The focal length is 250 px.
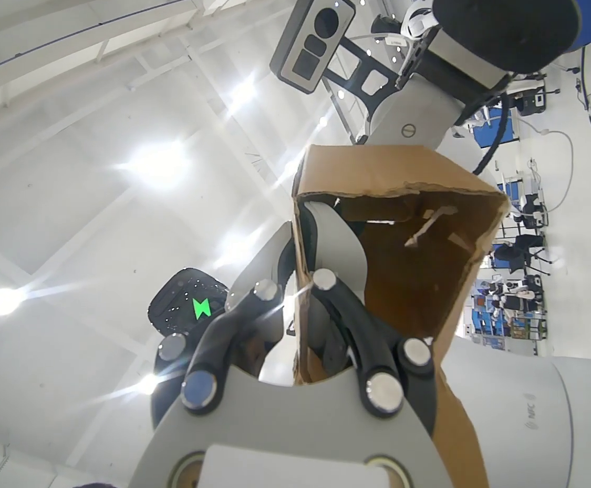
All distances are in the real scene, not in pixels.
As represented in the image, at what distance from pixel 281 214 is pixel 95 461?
4.256m

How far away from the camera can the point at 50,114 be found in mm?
2423

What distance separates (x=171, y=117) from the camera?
10.939 feet

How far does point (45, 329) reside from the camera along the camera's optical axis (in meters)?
2.596

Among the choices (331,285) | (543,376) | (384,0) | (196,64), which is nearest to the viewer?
(331,285)

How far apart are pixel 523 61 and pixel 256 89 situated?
496.3 cm

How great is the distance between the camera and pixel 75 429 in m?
2.846

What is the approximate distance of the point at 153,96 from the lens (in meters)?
3.164

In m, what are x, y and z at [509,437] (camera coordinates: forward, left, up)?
(0.282, -0.240, -0.216)

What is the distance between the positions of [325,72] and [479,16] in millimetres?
112

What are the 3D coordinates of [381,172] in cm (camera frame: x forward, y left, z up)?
(11.6, -4.2, 3.4)

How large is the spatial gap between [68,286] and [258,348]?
3.652 meters

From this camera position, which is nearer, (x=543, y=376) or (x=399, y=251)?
(x=399, y=251)

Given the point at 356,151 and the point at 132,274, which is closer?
the point at 356,151

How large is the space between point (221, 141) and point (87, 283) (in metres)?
2.663

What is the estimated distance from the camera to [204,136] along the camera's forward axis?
364.8 cm

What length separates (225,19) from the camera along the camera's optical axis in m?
3.848

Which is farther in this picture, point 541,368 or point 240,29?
point 240,29

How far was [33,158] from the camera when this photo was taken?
236.0 cm

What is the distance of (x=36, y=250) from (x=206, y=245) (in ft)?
6.374

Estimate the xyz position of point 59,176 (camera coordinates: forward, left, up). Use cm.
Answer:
(253.6, 260.9, 72.8)

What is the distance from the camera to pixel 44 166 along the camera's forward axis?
2434 millimetres

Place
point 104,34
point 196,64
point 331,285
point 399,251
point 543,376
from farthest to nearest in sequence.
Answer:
point 196,64, point 104,34, point 543,376, point 399,251, point 331,285
